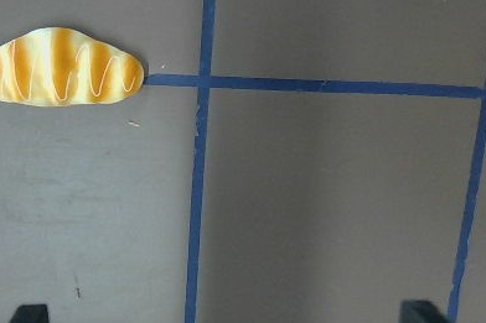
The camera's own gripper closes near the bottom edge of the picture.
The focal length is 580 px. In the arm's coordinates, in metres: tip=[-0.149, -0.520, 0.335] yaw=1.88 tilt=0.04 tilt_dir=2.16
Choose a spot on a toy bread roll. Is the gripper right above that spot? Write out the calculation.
Toy bread roll: pixel (58, 66)
Where the gripper would land: (189, 144)
Gap right in the image ≈ -0.098 m
Gap up in the image ≈ 0.067 m
Image right, in the arm's axes = (cos(yaw), sin(yaw)) = (cos(1.88), sin(1.88)) = (-0.304, 0.953)
Image up, in the arm's axes = (-sin(yaw), cos(yaw)) = (-0.953, -0.304)
Move = gap right × image right + gap up × image up = -0.098 × (-0.304, 0.953) + 0.067 × (-0.953, -0.304) = (-0.034, -0.114) m
Target = tip + move = (-0.149, -0.520) + (-0.034, -0.114) = (-0.183, -0.634) m
Distance to move = √((-0.034)² + (-0.114)²) = 0.119 m
Lined up (within 0.02 m)? 0.119 ≥ 0.02, so no
